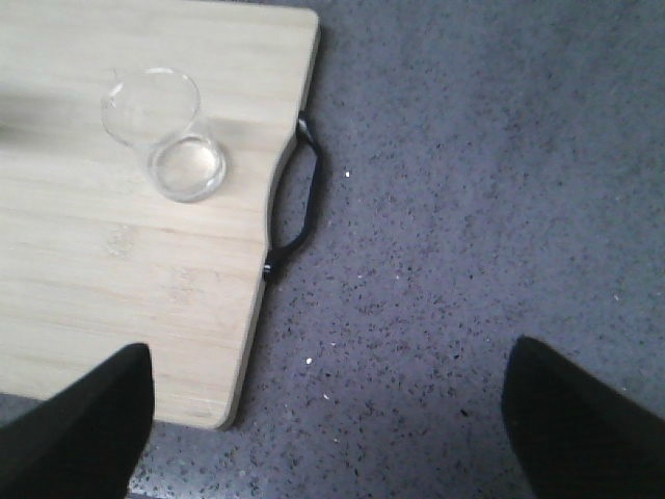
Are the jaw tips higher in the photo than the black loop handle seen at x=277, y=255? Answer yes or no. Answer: No.
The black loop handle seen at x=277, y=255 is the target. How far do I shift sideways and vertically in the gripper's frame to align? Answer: Left 0.032 metres; down 0.040 metres.
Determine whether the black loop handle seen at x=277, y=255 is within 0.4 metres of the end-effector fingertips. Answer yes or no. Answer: Yes.
